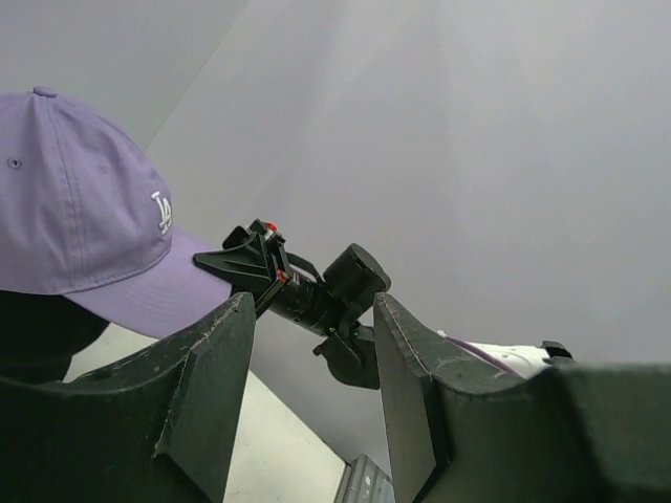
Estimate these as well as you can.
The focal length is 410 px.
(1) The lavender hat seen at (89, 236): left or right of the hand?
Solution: Left
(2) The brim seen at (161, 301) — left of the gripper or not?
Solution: Yes
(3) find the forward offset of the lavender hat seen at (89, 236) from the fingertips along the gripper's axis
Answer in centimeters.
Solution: 12.2 centimeters
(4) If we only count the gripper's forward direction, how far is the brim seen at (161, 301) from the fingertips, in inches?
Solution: 4.2 inches
